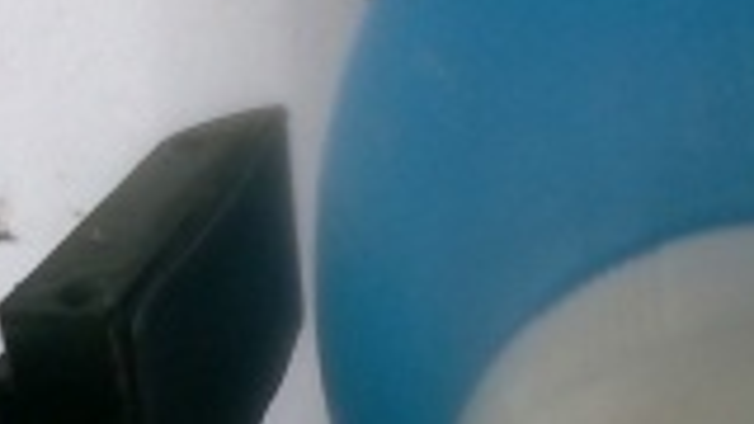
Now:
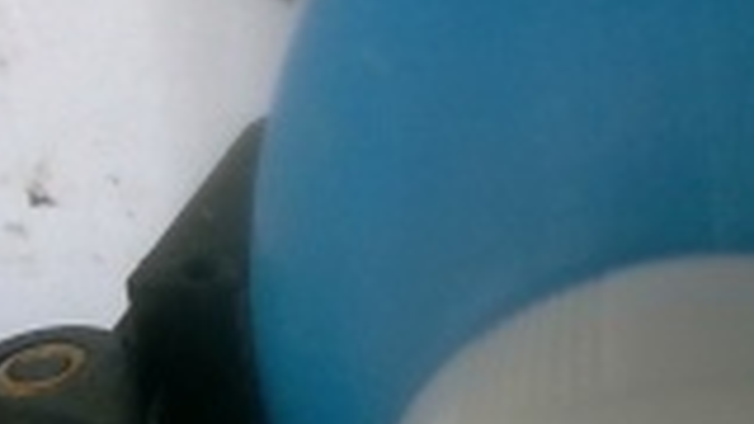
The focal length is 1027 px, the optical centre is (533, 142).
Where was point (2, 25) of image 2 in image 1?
out of view
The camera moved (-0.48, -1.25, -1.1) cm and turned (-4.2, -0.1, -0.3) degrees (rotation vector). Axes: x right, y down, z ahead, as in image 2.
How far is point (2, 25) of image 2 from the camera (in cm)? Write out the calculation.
In image 1: out of view, so can't triangulate
Depth ≈ 27.6 cm
